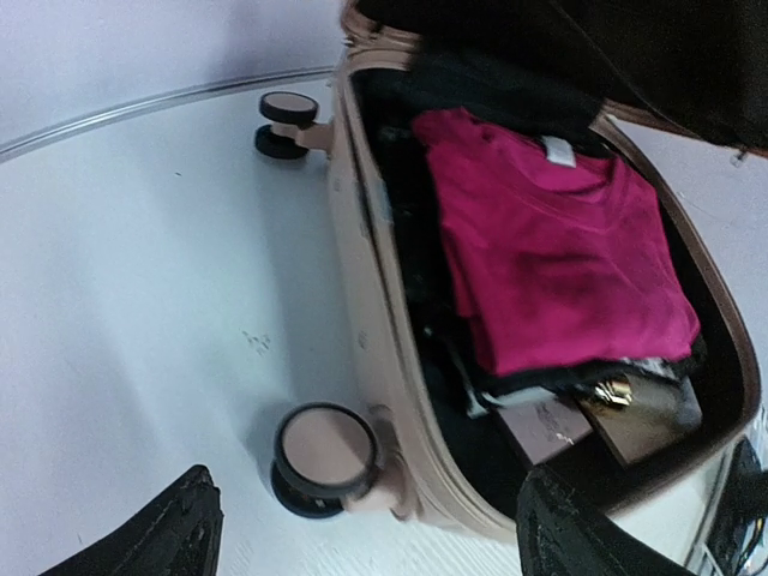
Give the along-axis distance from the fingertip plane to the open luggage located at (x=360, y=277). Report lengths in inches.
roughly 5.5 inches
